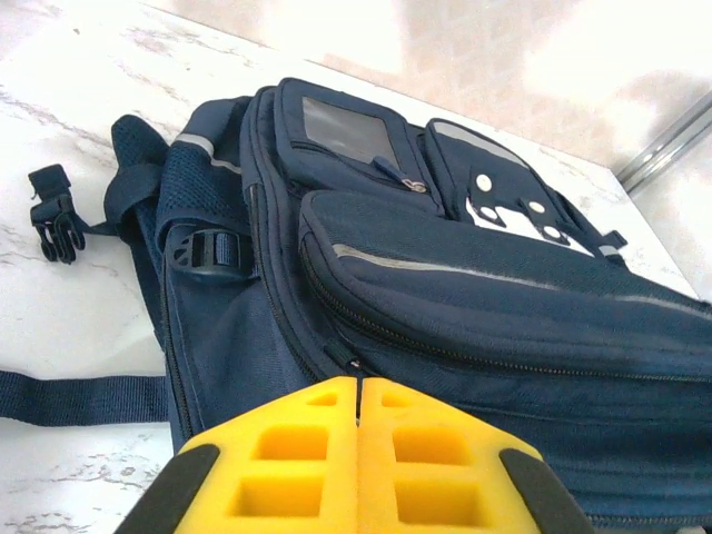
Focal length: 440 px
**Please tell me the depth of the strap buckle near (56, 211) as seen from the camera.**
24.9 cm.

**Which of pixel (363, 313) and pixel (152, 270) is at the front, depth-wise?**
Pixel (363, 313).

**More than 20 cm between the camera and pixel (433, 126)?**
Yes.

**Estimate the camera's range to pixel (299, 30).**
50.2 cm.

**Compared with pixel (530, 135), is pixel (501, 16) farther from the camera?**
No.

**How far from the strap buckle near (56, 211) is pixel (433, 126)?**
29.6 cm.

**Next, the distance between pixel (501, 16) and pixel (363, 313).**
50.3 cm.

